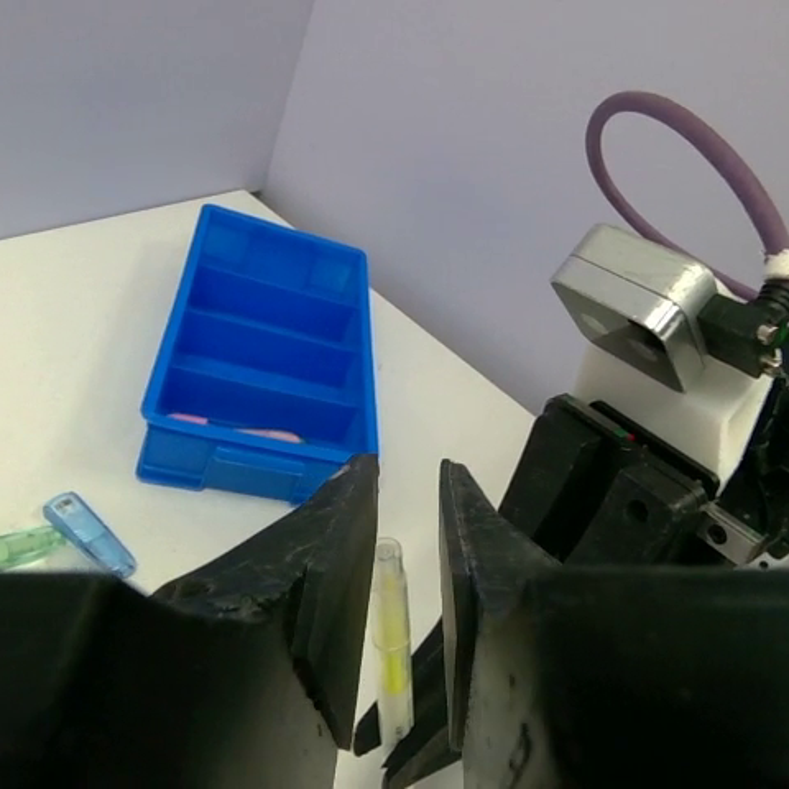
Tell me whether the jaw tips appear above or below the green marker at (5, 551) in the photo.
above
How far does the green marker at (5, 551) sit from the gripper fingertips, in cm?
43.6 cm
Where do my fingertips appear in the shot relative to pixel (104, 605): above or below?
above
